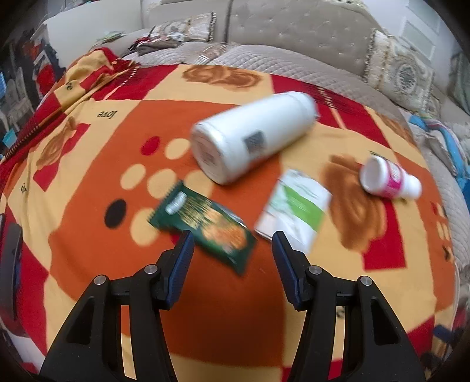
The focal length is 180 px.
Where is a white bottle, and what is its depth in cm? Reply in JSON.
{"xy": [235, 140], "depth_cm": 14.5}
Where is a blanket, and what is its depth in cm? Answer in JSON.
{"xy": [103, 150], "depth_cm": 20.8}
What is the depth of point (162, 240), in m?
0.150
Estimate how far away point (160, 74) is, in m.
0.359
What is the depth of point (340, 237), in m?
0.158
